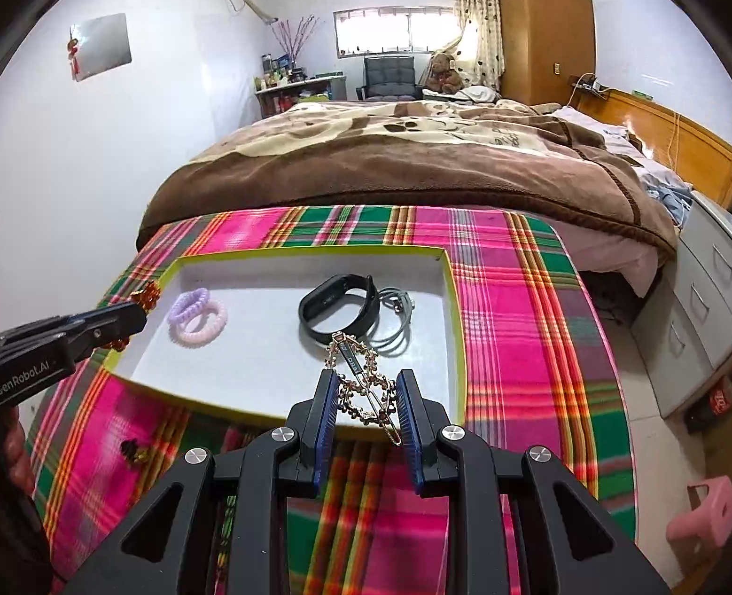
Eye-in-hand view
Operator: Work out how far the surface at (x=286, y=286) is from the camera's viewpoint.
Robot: about 261 mm
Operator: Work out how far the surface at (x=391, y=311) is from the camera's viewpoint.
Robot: about 229 mm
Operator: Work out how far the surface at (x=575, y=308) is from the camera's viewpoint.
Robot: about 213 mm
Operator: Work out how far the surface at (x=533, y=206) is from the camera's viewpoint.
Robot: about 546 mm
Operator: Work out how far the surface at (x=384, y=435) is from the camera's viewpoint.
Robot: about 145 mm
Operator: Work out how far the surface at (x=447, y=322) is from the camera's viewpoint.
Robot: about 207 mm
